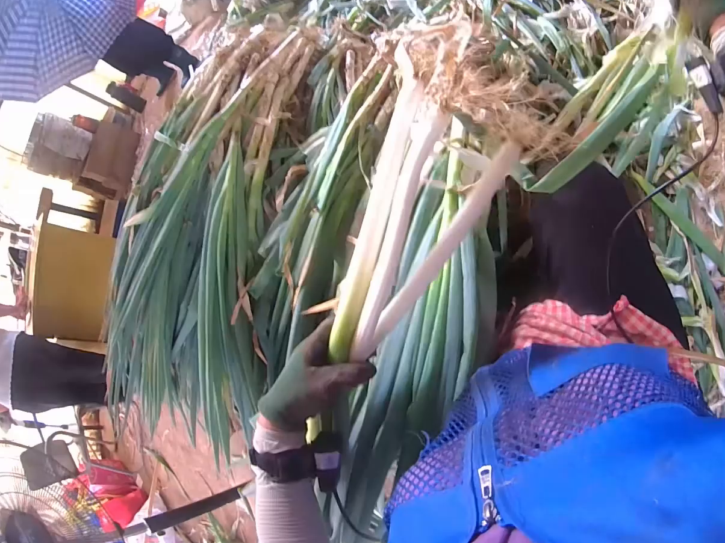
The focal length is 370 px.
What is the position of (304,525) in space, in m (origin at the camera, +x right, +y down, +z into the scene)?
(-0.076, 0.283, 0.340)

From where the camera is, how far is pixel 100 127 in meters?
1.895

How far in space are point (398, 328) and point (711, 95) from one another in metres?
0.498

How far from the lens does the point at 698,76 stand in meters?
0.234

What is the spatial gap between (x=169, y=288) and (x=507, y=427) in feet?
2.503

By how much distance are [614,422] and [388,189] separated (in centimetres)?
29.2

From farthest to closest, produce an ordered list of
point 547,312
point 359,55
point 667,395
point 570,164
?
1. point 359,55
2. point 547,312
3. point 570,164
4. point 667,395

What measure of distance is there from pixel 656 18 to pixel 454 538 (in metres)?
0.560

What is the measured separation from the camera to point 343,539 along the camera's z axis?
0.409 m

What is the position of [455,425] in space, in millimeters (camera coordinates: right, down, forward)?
(86, 150, 330)

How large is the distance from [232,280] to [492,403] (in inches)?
22.77

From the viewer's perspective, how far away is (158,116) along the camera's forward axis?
223.5 centimetres

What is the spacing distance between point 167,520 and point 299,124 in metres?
1.259

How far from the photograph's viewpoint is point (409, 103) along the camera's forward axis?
1.145 ft

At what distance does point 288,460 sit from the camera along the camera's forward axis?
1.184ft

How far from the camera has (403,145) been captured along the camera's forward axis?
355 millimetres

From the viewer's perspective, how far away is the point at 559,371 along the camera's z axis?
283 mm

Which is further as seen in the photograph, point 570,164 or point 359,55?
point 359,55

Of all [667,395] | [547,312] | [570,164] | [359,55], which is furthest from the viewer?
[359,55]

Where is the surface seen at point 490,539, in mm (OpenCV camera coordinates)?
(69, 165, 171)

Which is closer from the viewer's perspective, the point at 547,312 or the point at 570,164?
the point at 570,164

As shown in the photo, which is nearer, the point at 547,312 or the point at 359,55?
the point at 547,312

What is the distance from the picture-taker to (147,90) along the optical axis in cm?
237.4
